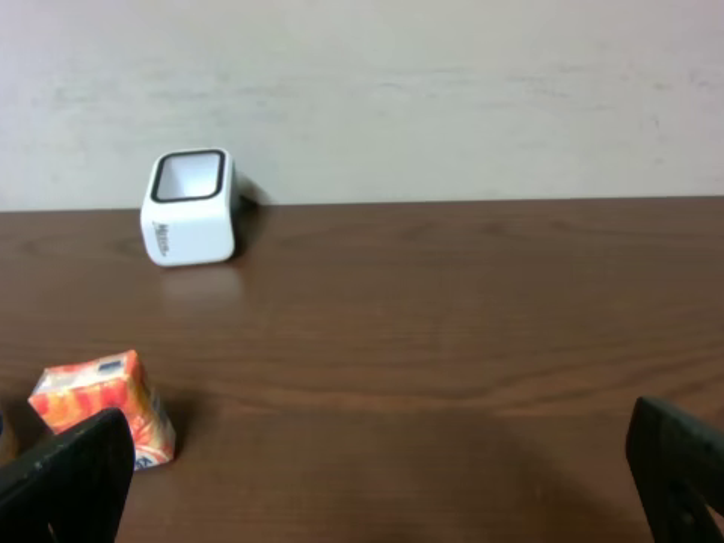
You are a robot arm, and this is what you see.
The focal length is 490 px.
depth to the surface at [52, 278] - 50.3 cm
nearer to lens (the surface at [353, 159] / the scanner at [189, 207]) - the scanner at [189, 207]
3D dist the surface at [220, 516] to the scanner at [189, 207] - 29.4 cm
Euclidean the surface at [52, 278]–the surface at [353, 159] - 35.0 cm
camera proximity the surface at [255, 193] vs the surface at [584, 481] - the surface at [584, 481]
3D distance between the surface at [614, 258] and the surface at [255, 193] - 42.3 cm
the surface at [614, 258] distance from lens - 47.0 cm
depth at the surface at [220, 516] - 26.6 cm
